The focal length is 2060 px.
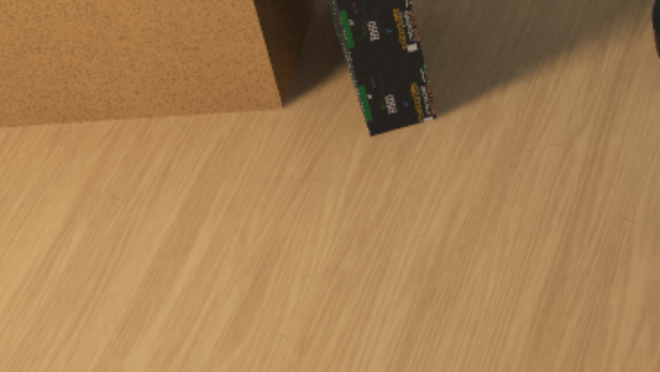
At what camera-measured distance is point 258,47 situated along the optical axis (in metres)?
1.551

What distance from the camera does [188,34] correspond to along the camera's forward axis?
1.555 metres

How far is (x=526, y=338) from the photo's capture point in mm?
1332

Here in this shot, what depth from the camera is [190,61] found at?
1571 millimetres

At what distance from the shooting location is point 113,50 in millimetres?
1577

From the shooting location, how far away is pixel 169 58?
1572 millimetres

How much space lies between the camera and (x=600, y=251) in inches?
54.46

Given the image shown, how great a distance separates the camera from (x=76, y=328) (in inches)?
56.49

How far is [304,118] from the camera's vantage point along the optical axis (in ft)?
5.152
